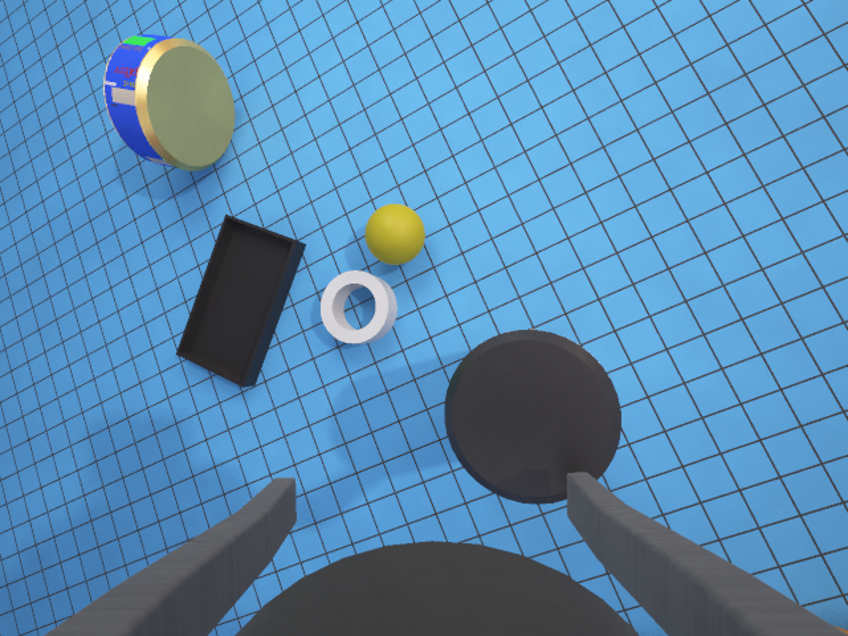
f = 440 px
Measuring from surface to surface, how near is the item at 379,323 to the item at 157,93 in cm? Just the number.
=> 13.7
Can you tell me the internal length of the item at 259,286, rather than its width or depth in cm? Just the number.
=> 10.9
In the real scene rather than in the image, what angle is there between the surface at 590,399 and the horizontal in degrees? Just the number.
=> 0
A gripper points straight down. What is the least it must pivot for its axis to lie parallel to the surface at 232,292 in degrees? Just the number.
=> 90
